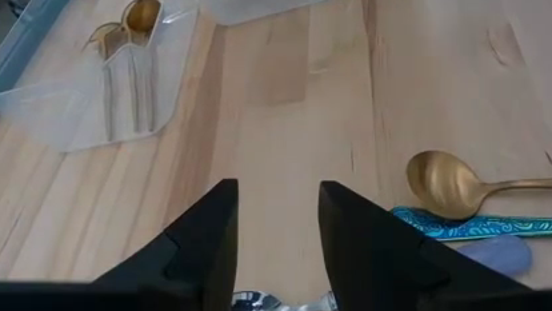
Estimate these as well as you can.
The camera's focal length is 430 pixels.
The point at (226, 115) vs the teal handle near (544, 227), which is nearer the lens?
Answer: The teal handle near (544, 227), I think.
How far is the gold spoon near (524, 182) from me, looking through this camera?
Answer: That's 23 centimeters.
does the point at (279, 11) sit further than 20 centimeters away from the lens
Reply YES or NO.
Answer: YES
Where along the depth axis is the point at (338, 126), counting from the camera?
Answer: Close to 29 centimeters.
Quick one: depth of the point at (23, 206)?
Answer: Estimated at 34 centimeters.
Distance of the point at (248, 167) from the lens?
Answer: Its depth is about 29 centimeters.
